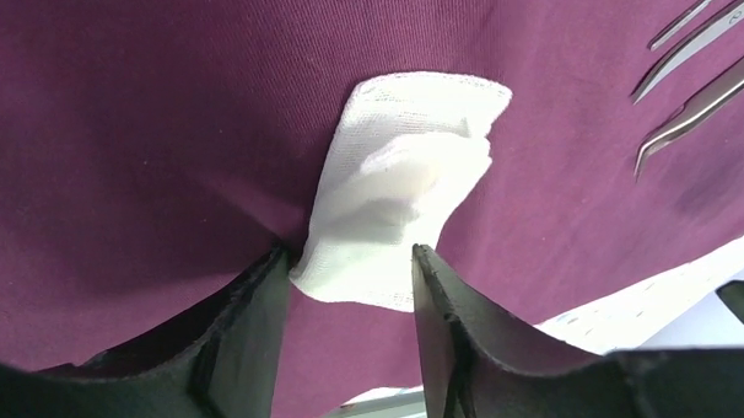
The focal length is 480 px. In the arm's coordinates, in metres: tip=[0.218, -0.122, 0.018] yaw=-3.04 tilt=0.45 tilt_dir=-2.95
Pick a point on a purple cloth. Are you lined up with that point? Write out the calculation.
Purple cloth: pixel (182, 26)
Going straight down, the gripper lands at: (351, 250)
Offset right in the image ≈ -0.028 m
Offset up in the image ≈ 0.079 m
Image right, in the arm's axes = (cos(yaw), sin(yaw)) = (cos(-3.04), sin(-3.04)) = (-0.995, -0.101)
Image up, in the arm's axes = (-sin(yaw), cos(yaw)) = (0.101, -0.995)
Move = offset right × image right + offset up × image up = -0.028 × (-0.995, -0.101) + 0.079 × (0.101, -0.995) = (0.036, -0.076) m
Goal = tip + move = (0.218, -0.122) + (0.036, -0.076) = (0.254, -0.198) m
Distance to move = √(0.036² + (-0.076)²) = 0.084 m
Lined up (within 0.02 m)? 0.084 ≥ 0.02, so no
